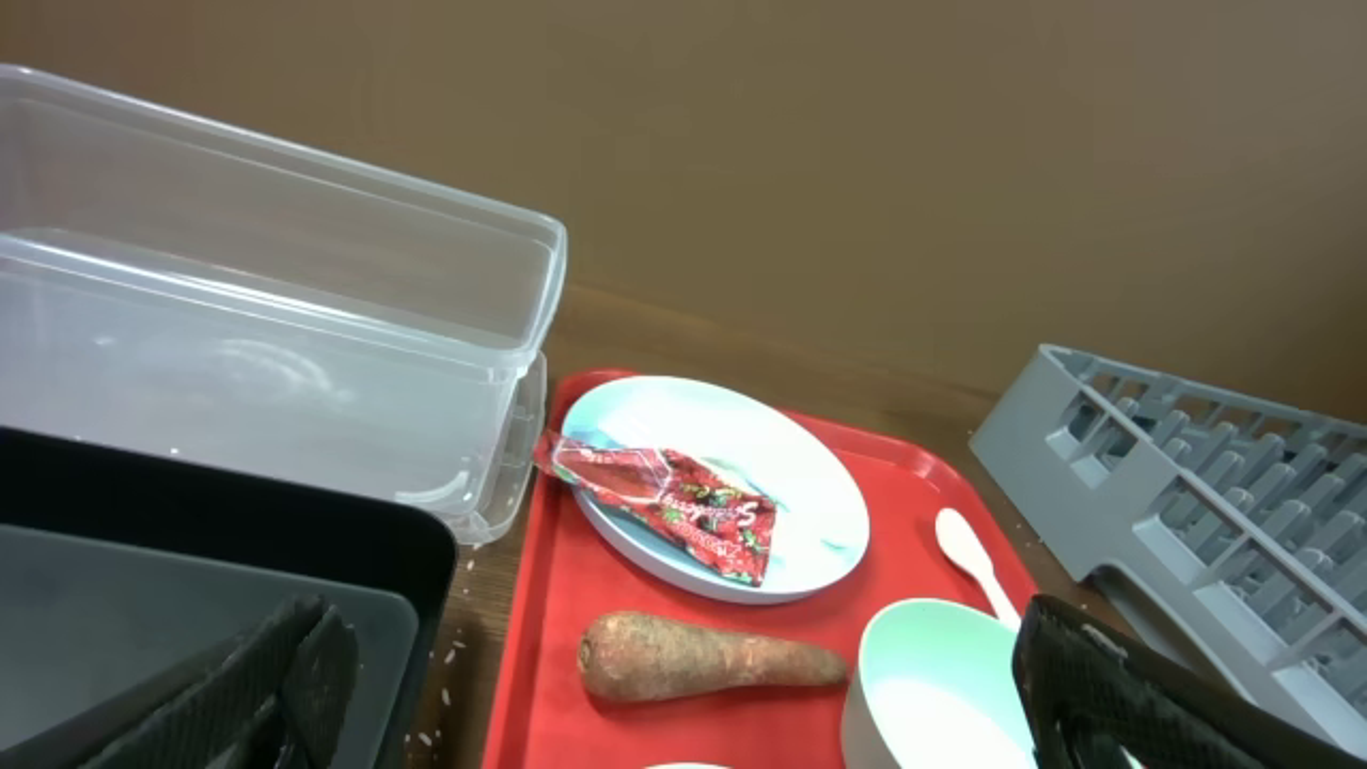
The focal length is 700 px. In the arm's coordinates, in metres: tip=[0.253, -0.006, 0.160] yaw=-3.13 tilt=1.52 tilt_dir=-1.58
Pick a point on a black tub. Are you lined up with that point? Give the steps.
Black tub: pixel (193, 558)
Where the gripper would land, going straight down: below the image
Error right in the image ≈ -0.147 m
Error up in the image ≈ 0.134 m
Image right, in the arm's axes = (cos(yaw), sin(yaw)) = (cos(-3.13), sin(-3.13)) = (-1.000, -0.012)
Image up, in the arm's axes = (-sin(yaw), cos(yaw)) = (0.012, -1.000)
Move = error right × image right + error up × image up = -0.147 × (-1.000, -0.012) + 0.134 × (0.012, -1.000) = (0.149, -0.132) m
New position = tip + move = (0.253, -0.006) + (0.149, -0.132) = (0.402, -0.138) m
Distance to move = √(0.149² + (-0.132)²) = 0.199 m
Lined up (within 0.02 m)? 0.199 ≥ 0.02, so no
